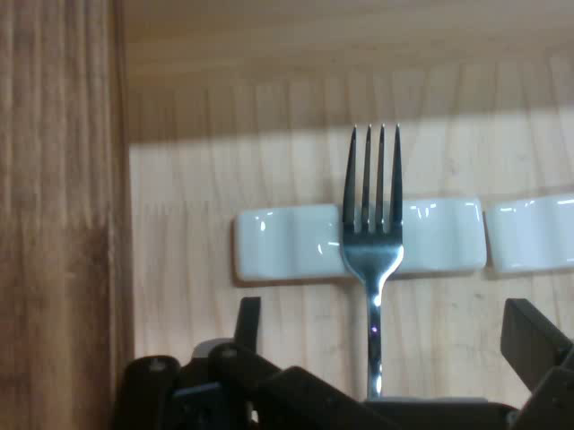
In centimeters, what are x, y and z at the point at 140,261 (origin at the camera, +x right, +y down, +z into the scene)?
(-7.1, 2.3, 26.4)

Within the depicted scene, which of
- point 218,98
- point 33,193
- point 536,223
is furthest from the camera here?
point 218,98

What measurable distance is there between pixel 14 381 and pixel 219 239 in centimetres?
13.1

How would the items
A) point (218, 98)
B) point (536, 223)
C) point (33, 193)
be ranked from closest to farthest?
point (33, 193), point (536, 223), point (218, 98)

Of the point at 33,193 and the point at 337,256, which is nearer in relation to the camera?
the point at 33,193

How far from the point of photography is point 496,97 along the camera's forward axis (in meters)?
0.270

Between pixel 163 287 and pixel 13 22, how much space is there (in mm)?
137

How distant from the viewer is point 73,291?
0.146 m

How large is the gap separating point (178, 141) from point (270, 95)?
53 millimetres

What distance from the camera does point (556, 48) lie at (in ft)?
0.871

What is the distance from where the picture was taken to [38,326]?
0.475 ft

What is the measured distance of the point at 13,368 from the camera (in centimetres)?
14.3

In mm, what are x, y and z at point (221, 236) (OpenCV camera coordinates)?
(-32, 11, 264)

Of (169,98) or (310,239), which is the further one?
(169,98)

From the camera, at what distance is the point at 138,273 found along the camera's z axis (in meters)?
0.263

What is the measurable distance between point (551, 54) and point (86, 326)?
0.247m

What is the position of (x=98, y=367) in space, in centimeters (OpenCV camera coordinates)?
(-4.9, 4.0, 14.3)

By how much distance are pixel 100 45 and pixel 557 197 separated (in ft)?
0.666

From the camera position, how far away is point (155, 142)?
0.904ft

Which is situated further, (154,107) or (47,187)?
(154,107)

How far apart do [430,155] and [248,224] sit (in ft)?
0.312

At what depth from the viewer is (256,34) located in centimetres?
22.9

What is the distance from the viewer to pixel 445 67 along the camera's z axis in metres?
0.274
